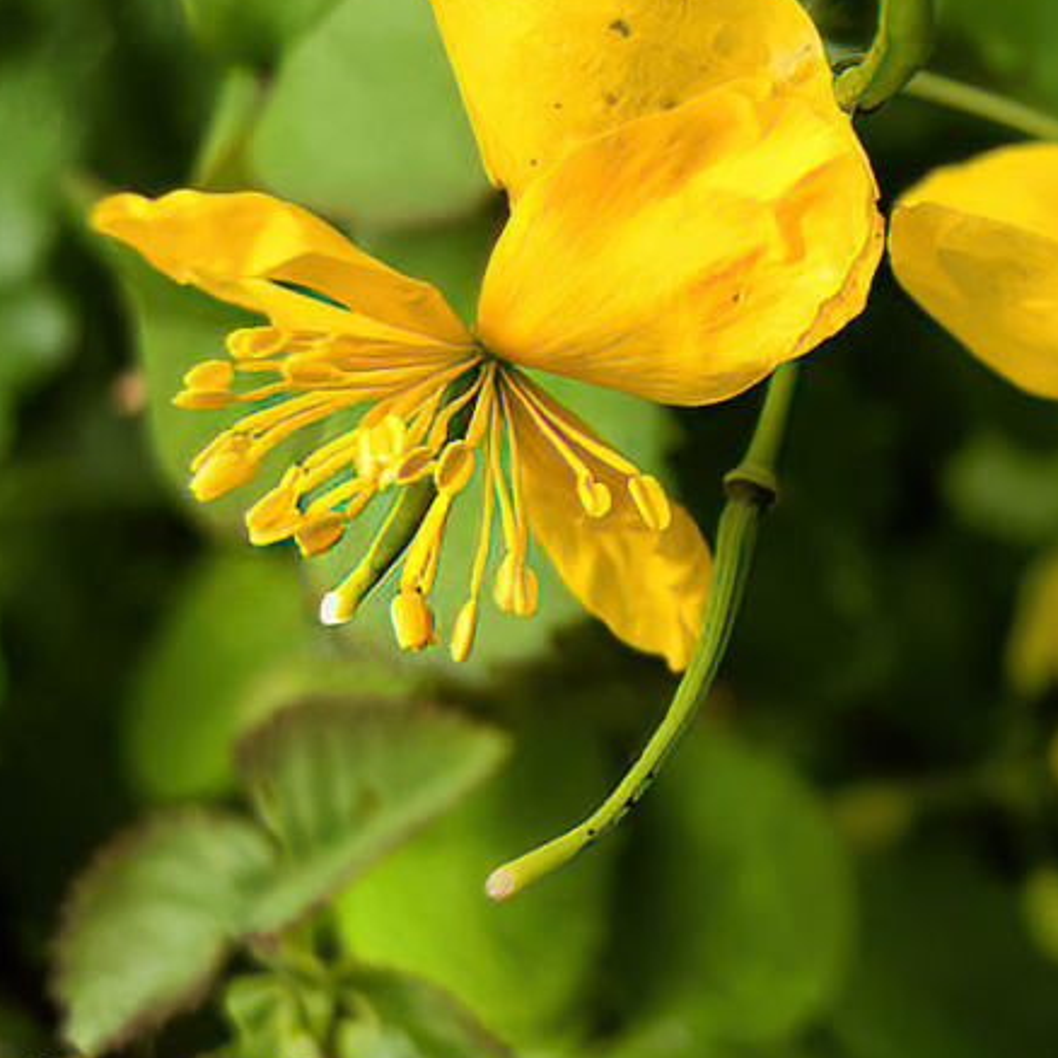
Question: Let me know the depth of pixel (701, 32). [centimeters] Number only.
Answer: 6.1

Question: depth from camera for the cluster of stamens at (399, 457)
[centimeters] Number only.
Answer: 6.3

Question: Give the depth of pixel (740, 20) relative to the camera. [centimeters] Number only.
Answer: 6.0

Question: What is the Euclidean distance between pixel (378, 196) and the cluster of stamens at (399, 457) (centimeters)? Number only.
Answer: 1.4

Question: I'd like the distance from the camera to pixel (380, 479). [centimeters] Number only.
Answer: 6.2

